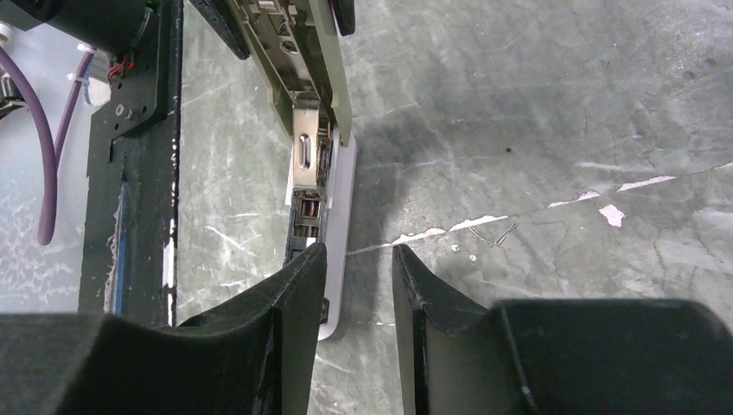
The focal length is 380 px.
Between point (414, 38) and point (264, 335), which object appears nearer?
point (264, 335)

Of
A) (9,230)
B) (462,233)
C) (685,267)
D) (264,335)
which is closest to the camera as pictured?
(264,335)

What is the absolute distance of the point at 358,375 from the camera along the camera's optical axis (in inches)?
6.88

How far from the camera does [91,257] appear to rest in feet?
1.000

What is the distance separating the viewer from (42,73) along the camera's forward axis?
451 millimetres

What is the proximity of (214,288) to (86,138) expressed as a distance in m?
0.242

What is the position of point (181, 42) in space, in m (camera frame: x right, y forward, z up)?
(-0.161, 0.312, 0.137)

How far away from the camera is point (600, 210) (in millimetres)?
140

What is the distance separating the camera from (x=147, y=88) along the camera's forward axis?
30.3 cm

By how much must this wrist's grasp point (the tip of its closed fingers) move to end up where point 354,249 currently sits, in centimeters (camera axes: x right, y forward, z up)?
(-0.4, 4.0, -0.3)

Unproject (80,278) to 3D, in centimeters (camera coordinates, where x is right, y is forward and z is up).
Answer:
(-24.2, 30.7, -6.0)

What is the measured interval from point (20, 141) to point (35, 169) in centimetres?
7.5

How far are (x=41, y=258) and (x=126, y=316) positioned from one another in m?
0.162

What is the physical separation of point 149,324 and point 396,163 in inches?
8.20

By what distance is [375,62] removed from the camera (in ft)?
0.674

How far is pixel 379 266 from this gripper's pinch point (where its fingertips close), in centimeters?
3.4

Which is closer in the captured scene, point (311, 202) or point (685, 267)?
point (685, 267)

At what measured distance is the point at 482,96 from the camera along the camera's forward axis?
0.561 ft

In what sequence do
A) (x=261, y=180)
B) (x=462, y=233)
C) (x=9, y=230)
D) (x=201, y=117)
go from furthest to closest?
(x=9, y=230) → (x=201, y=117) → (x=261, y=180) → (x=462, y=233)

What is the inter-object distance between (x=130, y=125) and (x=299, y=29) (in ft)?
0.841

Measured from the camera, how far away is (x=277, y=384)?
0.251 ft

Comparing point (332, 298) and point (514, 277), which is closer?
point (514, 277)

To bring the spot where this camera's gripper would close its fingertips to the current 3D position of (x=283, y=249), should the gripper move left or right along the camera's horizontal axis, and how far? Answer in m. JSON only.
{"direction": "left", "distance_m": 0.045}

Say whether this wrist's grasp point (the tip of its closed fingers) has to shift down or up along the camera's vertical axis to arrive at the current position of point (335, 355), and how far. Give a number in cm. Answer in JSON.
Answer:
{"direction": "down", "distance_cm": 5.4}

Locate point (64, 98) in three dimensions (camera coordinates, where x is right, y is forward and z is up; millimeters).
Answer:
(-338, 405, 117)

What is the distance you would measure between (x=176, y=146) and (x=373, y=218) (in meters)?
0.186

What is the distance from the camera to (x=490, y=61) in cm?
17.2
